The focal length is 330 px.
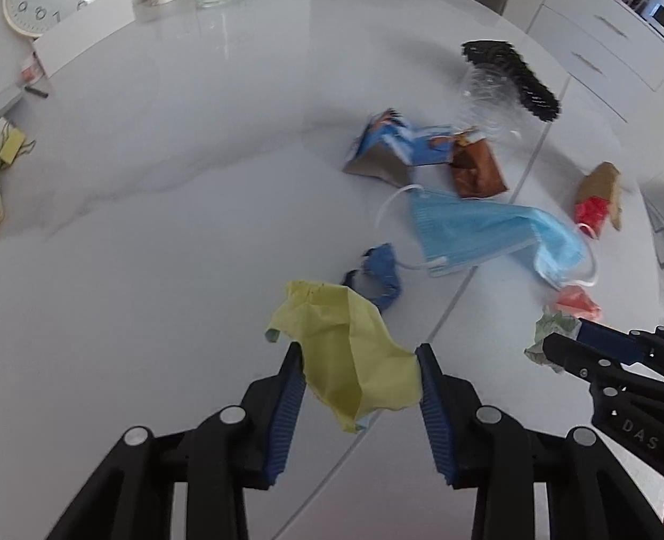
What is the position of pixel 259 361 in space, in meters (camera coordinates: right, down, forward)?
(-0.046, 0.057, 0.197)

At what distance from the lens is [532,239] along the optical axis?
0.659 ft

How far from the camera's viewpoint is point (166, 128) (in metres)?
0.269

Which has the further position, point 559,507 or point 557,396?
point 557,396

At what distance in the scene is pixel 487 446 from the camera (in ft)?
0.208

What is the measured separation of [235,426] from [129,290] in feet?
0.608

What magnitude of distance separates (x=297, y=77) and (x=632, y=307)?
435 mm

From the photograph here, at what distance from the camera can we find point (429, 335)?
212mm

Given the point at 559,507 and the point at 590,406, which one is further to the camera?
the point at 590,406

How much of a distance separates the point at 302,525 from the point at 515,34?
0.788 m

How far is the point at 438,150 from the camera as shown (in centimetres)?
22.3

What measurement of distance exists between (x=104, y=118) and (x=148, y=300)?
0.240 m

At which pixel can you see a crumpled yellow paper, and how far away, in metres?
(348,350), 0.104 metres

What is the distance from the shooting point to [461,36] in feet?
1.306

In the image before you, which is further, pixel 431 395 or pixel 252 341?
pixel 252 341

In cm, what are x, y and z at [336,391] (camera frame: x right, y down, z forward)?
(0.1, 4.0, 10.4)

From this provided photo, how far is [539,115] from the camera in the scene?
0.276 meters

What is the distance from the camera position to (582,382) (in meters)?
0.203
